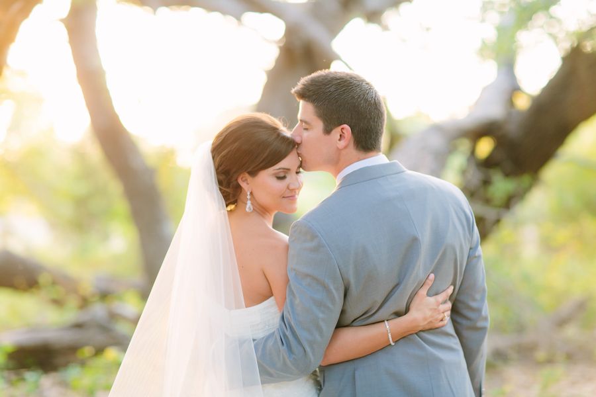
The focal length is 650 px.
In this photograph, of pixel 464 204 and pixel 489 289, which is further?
pixel 489 289

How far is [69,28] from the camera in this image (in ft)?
20.3

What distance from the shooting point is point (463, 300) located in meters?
2.55

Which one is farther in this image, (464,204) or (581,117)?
(581,117)

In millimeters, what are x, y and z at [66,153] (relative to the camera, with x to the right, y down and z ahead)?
(-5089, -983, 14398)

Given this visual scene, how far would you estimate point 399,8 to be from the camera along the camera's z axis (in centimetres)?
703

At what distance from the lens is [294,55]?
5.87m

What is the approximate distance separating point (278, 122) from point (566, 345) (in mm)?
5886

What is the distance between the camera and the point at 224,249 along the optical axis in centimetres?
250

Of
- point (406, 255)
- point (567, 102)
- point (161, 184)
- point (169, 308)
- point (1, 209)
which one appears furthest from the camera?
point (1, 209)

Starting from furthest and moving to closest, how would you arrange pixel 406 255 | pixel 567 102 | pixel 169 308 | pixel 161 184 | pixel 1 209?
pixel 1 209
pixel 161 184
pixel 567 102
pixel 169 308
pixel 406 255

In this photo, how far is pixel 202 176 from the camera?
2.57 m

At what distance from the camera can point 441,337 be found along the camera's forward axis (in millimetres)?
2393

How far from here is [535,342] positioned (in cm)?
718

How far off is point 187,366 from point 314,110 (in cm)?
106

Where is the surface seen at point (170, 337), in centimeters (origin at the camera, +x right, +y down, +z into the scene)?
(-49, 53, 251)

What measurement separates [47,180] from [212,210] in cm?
1254

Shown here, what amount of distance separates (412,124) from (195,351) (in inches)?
238

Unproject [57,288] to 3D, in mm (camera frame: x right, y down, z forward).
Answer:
(-2987, 1122, 8125)

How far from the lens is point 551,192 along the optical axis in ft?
44.3

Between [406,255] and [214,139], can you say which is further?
[214,139]

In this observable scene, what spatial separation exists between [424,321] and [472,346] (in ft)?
1.52

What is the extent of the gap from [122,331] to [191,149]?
13.7 ft
